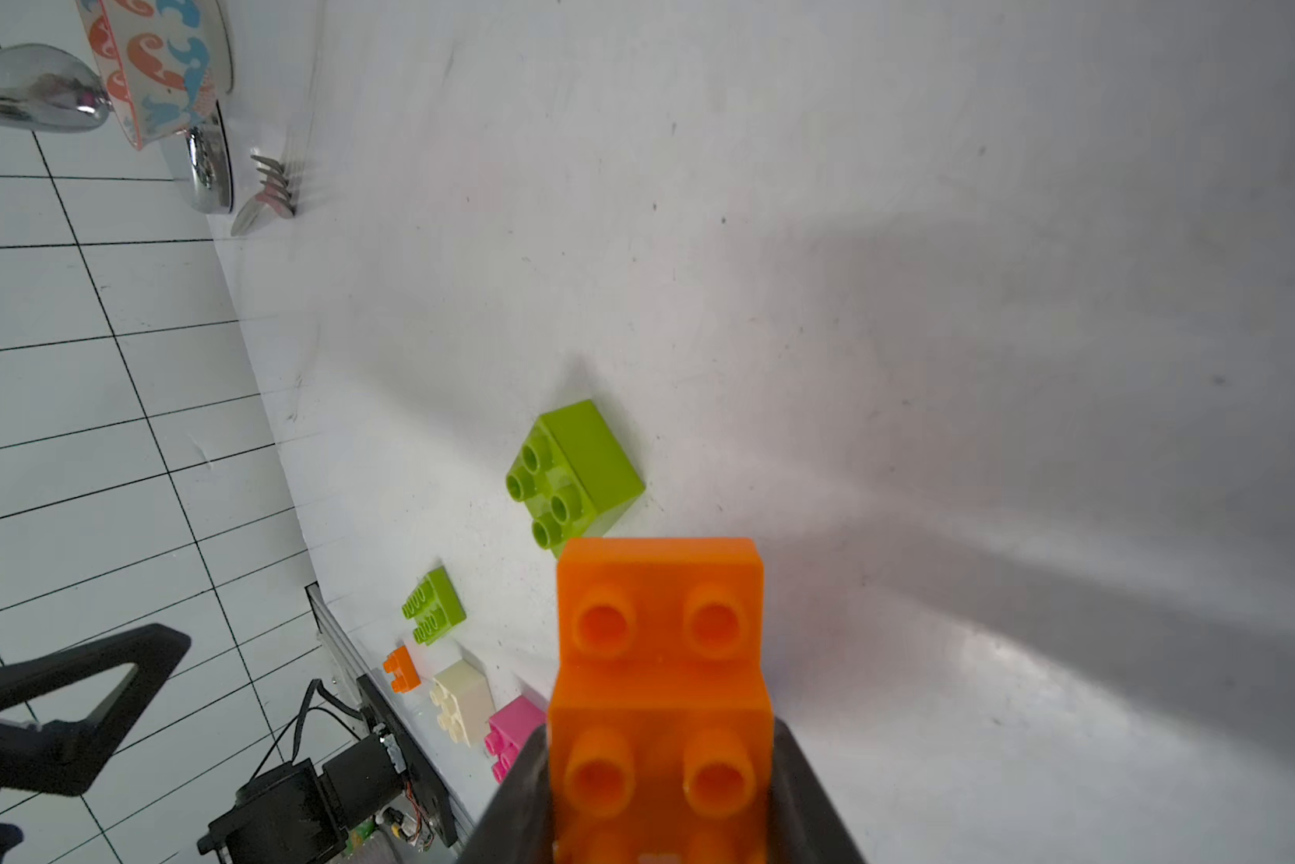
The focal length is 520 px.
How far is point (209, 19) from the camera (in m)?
0.305
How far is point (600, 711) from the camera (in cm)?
7.7
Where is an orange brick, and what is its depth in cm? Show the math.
Pixel: (663, 635)
Edges: (547, 729), (773, 729)
Span in the image = 773 − 547 = 226 px
Actual span ≈ 3.3 cm
Distance = focal length × actual span / span in the image = 520 × 3.3 / 226 = 7.6 cm
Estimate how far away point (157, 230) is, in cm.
55.0
